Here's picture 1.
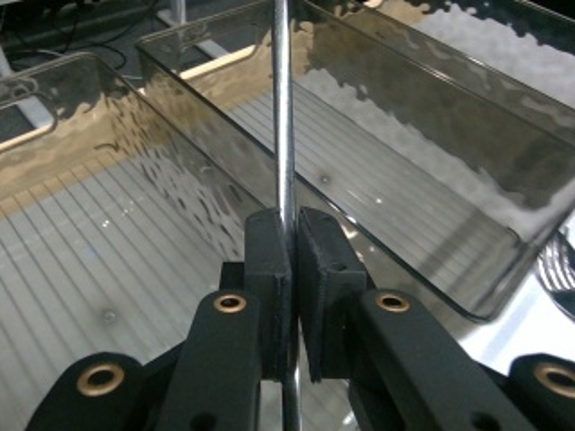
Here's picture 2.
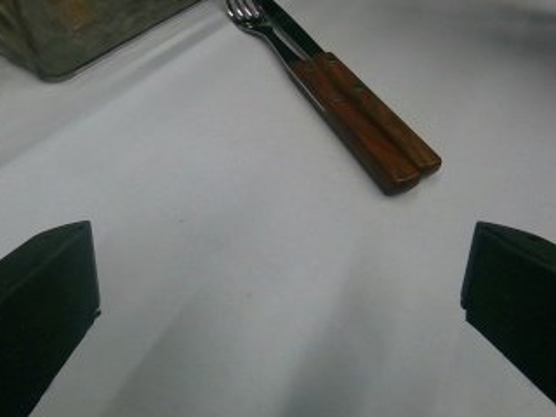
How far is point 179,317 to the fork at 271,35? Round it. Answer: Looks like 19 cm.
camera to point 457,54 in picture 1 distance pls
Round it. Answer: The depth is 30 cm.
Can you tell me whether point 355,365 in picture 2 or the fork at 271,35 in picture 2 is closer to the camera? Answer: Point 355,365 in picture 2, by the look of it.
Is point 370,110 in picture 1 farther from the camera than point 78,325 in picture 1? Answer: Yes
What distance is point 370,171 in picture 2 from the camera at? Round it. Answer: Estimated at 18 cm.
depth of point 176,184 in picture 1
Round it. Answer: Approximately 24 cm.
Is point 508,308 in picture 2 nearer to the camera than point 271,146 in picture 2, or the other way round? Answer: Going with point 508,308 in picture 2.
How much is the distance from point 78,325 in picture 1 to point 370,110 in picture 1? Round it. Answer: 27 cm or so.
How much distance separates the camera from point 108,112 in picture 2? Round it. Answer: 18 cm or so.
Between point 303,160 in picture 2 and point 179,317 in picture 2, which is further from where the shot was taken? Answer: It's point 303,160 in picture 2.
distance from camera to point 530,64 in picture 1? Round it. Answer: It's roughly 40 cm from the lens.
